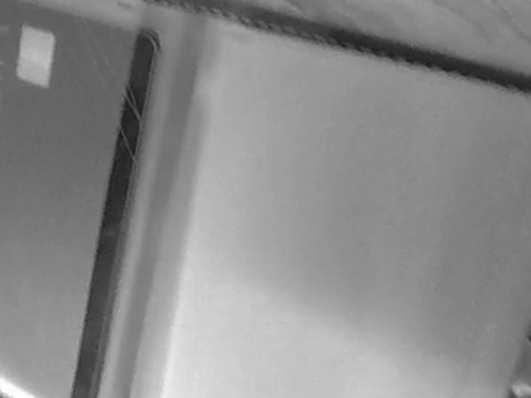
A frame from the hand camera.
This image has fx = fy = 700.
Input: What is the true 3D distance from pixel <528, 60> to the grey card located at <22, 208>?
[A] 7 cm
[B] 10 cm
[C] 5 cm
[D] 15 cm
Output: [B] 10 cm
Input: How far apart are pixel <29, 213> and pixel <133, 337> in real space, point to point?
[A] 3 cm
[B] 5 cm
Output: [A] 3 cm
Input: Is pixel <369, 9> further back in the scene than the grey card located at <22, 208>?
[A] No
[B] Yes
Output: [A] No
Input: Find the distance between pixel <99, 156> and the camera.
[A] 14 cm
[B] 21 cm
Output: [A] 14 cm
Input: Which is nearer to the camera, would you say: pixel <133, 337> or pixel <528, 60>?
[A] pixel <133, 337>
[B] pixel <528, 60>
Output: [B] pixel <528, 60>
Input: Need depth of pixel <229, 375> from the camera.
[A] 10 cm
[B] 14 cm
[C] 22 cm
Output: [B] 14 cm
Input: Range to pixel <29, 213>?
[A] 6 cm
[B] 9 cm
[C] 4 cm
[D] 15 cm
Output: [D] 15 cm
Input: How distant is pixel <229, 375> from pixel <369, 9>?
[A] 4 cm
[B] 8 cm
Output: [B] 8 cm
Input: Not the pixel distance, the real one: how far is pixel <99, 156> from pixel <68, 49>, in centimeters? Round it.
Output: 2 cm
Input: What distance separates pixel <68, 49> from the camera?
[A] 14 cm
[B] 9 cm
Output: [A] 14 cm
